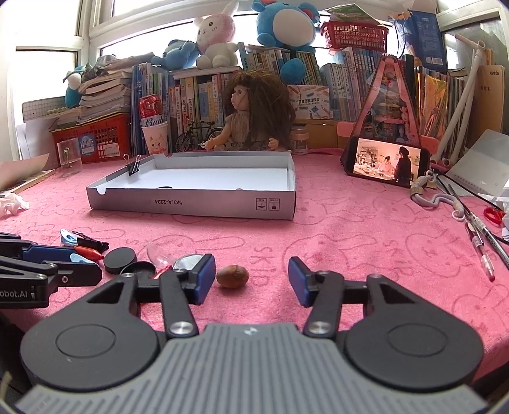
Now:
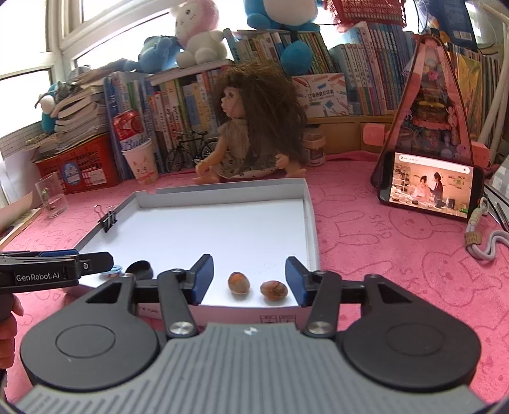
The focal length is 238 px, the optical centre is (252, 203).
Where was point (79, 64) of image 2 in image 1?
[104, 53]
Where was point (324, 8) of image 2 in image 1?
[321, 34]
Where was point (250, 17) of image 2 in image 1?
[260, 35]
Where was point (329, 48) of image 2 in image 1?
[320, 66]
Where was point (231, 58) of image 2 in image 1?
[241, 66]
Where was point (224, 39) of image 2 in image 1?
[237, 50]
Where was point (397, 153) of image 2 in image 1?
[360, 139]
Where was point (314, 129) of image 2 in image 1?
[300, 127]
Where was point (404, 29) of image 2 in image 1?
[384, 54]
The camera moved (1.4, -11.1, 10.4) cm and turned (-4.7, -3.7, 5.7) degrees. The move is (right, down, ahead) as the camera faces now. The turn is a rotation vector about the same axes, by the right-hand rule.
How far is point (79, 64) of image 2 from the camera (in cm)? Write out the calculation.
Match in image 1: (104, 53)
Lens distortion: too large to triangulate
Depth ≈ 66.8 cm
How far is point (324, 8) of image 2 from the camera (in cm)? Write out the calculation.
Match in image 1: (321, 34)
Lens distortion: too large to triangulate
Depth ≈ 46.6 cm
